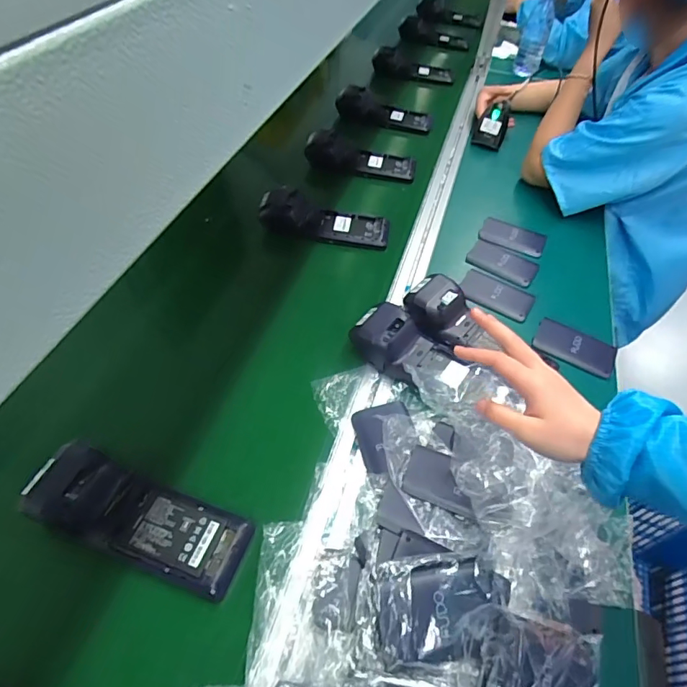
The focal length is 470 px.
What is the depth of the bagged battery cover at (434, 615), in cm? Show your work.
Edge pixels: (377, 604), (508, 604)
Physical size ≈ 11.5 cm
Size in pixels = 508 − 377 = 131 px
Distance = focal length × physical size / size in pixels = 470 × 11.5 / 131 = 41.3 cm
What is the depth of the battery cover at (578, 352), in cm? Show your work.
Edge pixels: (536, 331), (614, 365)
Physical size ≈ 12.5 cm
Size in pixels = √((614 − 536)² + (365 − 331)²) = 85 px
Distance = focal length × physical size / size in pixels = 470 × 12.5 / 85 = 69.1 cm
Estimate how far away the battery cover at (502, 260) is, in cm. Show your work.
Edge pixels: (470, 249), (534, 277)
Physical size ≈ 12.0 cm
Size in pixels = √((534 − 470)² + (277 − 249)²) = 70 px
Distance = focal length × physical size / size in pixels = 470 × 12.0 / 70 = 80.6 cm
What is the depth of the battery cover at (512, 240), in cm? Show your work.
Edge pixels: (481, 226), (543, 248)
Physical size ≈ 12.1 cm
Size in pixels = √((543 − 481)² + (248 − 226)²) = 66 px
Distance = focal length × physical size / size in pixels = 470 × 12.1 / 66 = 86.2 cm
